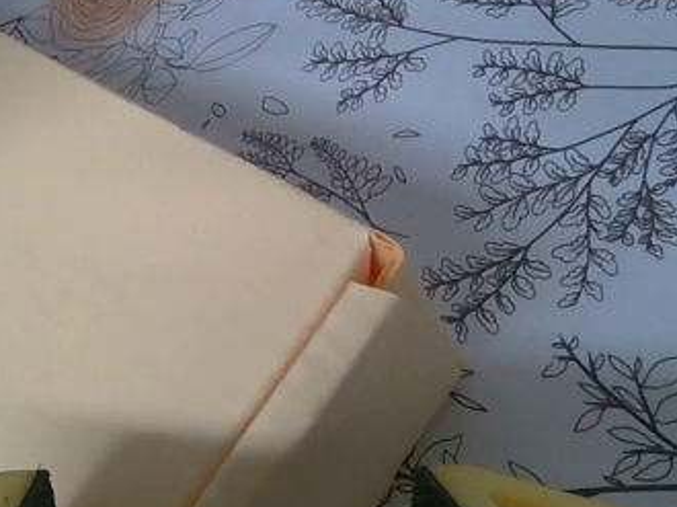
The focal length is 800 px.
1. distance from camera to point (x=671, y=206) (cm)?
~12.7 centimeters
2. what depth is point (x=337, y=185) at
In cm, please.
~14.9 centimeters
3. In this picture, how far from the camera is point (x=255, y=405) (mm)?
~94 millimeters
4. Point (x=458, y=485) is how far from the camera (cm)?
~8.7 centimeters
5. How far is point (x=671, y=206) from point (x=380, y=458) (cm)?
~5.7 centimeters
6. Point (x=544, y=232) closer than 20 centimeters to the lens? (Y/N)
Y
